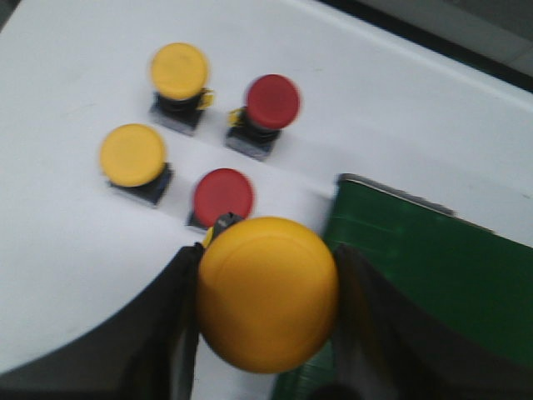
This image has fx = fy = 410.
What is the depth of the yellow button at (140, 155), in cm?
22.7
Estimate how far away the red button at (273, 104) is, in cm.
28.3
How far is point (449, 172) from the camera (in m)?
0.369
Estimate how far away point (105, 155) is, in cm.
24.0
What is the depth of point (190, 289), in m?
0.089
